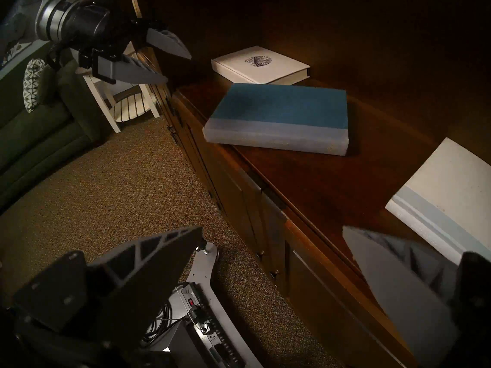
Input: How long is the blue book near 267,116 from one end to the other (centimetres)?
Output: 23.8 cm
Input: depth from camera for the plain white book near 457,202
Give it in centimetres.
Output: 24.0 cm
